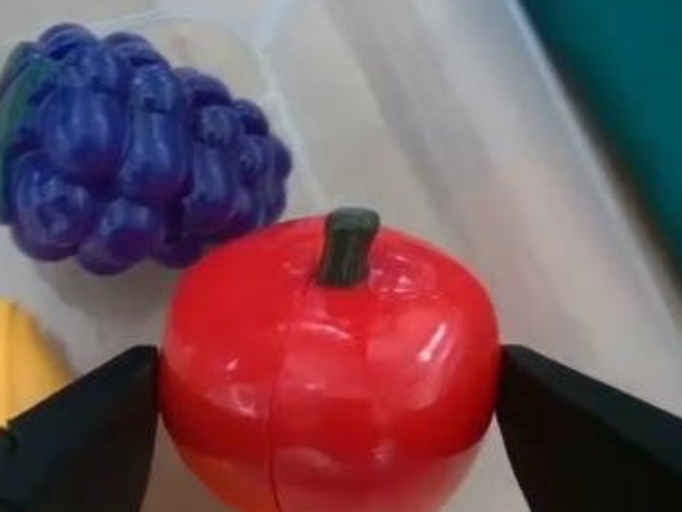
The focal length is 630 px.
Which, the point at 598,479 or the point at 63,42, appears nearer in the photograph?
the point at 598,479

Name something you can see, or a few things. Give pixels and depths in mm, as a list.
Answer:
- red apple [331,382]: 89 mm

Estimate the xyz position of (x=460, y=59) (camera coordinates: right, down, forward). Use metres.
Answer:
(0.033, -0.056, 0.187)

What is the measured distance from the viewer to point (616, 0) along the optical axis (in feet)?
0.60

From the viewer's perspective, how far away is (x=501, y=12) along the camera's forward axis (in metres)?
0.20

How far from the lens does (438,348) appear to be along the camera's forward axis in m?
0.09

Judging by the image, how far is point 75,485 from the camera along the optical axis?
0.221 feet

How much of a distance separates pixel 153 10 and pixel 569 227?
127 millimetres

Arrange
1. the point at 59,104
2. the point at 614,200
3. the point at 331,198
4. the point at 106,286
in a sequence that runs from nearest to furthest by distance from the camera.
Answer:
the point at 59,104 → the point at 106,286 → the point at 331,198 → the point at 614,200

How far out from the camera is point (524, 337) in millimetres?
168

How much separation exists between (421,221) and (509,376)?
2.86 inches

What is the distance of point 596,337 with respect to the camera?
17.3 centimetres

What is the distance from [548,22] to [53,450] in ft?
0.58

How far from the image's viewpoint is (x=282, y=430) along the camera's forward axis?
0.291 ft

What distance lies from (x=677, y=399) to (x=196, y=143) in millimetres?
140

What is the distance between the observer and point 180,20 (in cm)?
16.8

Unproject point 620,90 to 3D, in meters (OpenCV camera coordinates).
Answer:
(0.076, -0.045, 0.182)

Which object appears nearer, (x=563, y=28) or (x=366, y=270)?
(x=366, y=270)
